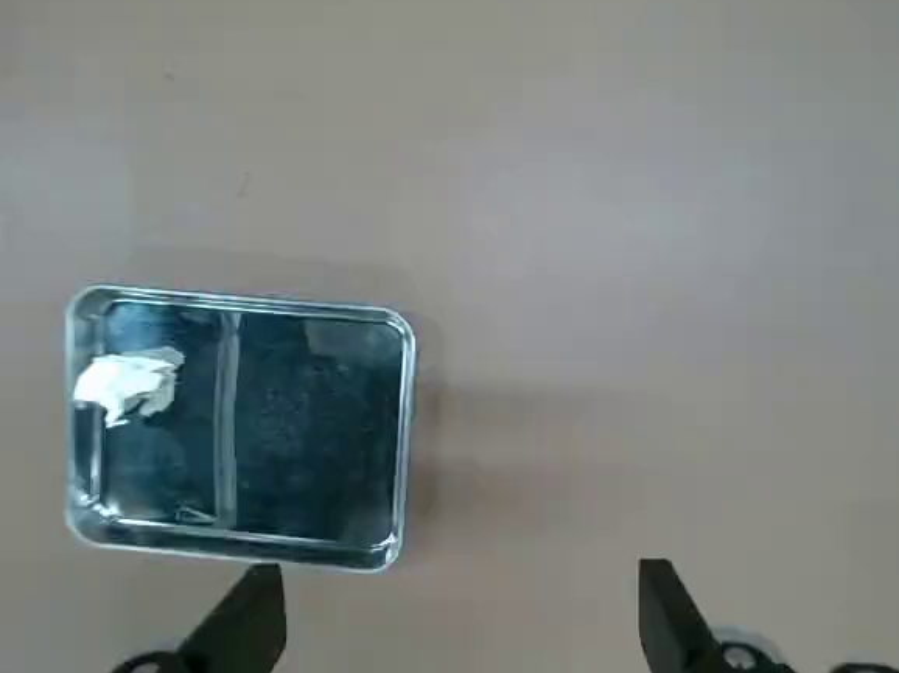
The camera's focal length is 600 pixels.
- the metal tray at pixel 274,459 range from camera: 46.5 centimeters.
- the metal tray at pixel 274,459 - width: 27.0 centimeters.
